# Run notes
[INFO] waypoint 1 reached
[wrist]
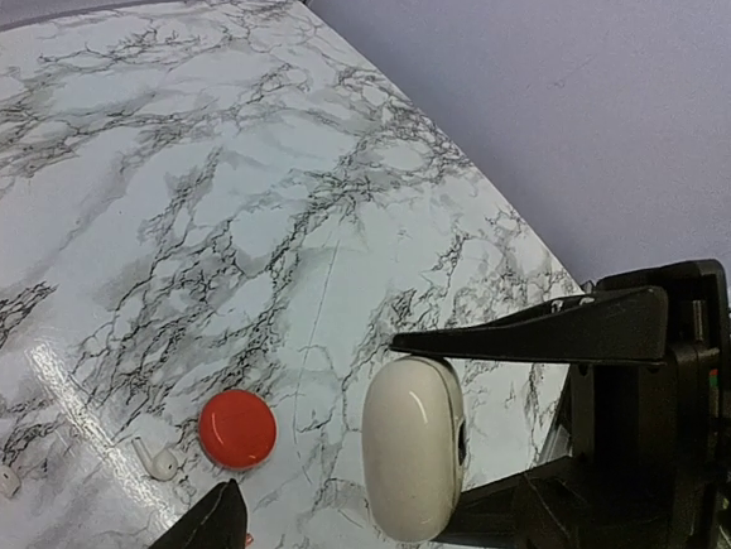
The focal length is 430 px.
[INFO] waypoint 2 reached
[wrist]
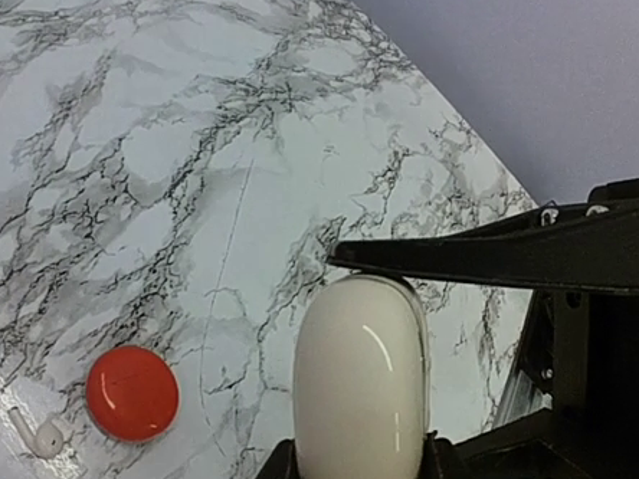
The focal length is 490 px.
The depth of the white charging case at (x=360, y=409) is 7.7 cm.
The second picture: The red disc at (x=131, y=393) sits 22.4 cm from the camera.
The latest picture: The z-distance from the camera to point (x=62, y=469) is 20.2 cm.
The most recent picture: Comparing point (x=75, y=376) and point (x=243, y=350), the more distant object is point (x=243, y=350).
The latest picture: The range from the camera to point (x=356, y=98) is 47.9 cm.
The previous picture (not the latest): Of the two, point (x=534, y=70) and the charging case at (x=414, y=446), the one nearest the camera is the charging case at (x=414, y=446).
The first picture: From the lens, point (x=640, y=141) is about 51.5 cm away.
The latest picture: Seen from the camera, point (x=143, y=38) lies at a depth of 35.5 cm.
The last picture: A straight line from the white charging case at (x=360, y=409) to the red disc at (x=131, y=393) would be 18.5 cm long.
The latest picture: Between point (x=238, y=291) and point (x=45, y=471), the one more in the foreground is point (x=45, y=471).
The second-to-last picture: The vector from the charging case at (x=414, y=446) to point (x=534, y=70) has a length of 62.2 cm.
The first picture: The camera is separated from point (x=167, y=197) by 31.2 cm.
